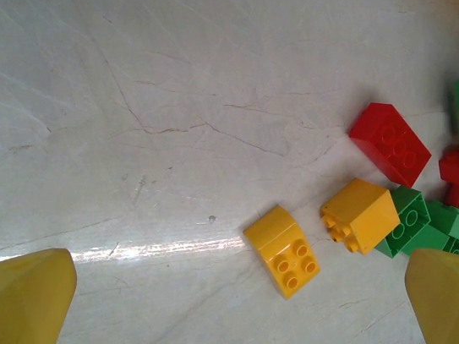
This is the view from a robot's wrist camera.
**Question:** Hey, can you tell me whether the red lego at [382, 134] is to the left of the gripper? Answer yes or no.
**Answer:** no

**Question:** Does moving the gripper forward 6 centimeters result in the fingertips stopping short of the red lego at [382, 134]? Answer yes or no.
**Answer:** yes

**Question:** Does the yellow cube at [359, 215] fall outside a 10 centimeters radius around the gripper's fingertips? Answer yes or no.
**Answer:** yes

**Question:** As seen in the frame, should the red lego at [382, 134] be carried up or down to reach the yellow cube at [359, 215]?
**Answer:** down

